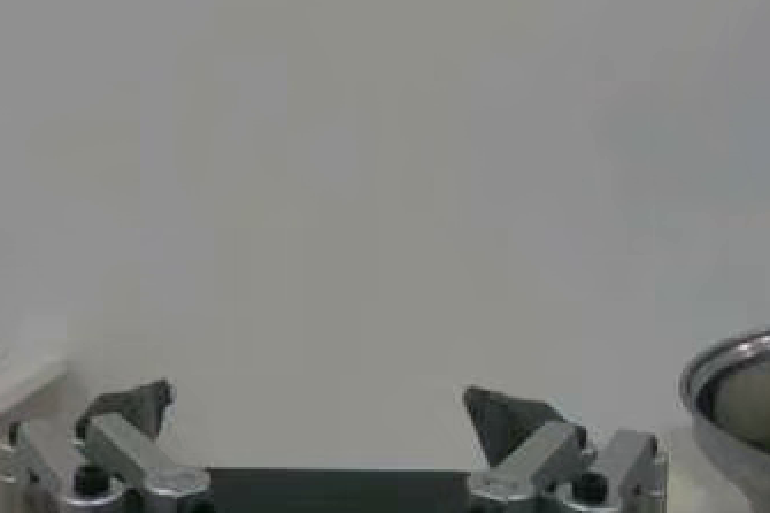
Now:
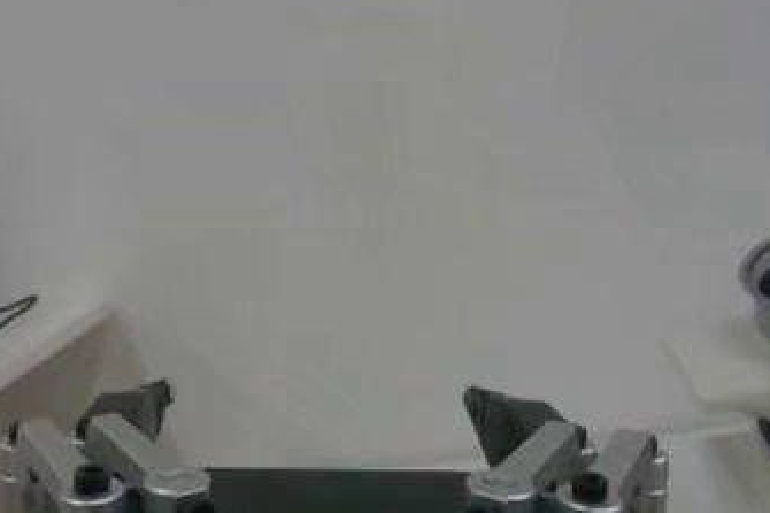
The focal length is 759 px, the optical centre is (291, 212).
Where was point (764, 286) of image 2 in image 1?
[700, 399]
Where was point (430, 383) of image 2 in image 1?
[385, 455]
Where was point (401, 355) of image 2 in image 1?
[357, 425]
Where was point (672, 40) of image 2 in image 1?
[632, 134]
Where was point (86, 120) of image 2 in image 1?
[58, 173]
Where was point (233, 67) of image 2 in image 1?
[207, 131]
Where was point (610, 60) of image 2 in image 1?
[572, 150]
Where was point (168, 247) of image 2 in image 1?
[132, 304]
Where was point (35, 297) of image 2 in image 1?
out of view
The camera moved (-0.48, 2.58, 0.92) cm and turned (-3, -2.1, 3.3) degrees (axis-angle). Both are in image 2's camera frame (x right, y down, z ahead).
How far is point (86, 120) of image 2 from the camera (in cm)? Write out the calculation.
In image 1: (58, 173)
Lens distortion: small
Without the rotation = (58, 173) rotated by (3, 2.1, -3.3) degrees = (84, 146)
Disparity in y = 146 - 120 = 26 px
Pixels from centre = 146 - 212 = -66 px
Depth = (focal length × move down - pixels from centre × move ahead) / disparity = (759 × 2.58 - (-66) × 0.92) / 26 = (1958.22 - (-60.72)) / 26 = 2018.94 / 26 = 77.7 cm
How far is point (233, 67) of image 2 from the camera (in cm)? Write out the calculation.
In image 1: (207, 131)
Lens distortion: small
Without the rotation = (207, 131) rotated by (3, 2.1, -3.3) degrees = (229, 95)
Disparity in y = 95 - 67 = 28 px
Pixels from centre = 95 - 212 = -117 px
Depth = (focal length × move down - pixels from centre × move ahead) / disparity = (759 × 2.58 - (-117) × 0.92) / 28 = (1958.22 - (-107.64)) / 28 = 2065.86 / 28 = 73.8 cm
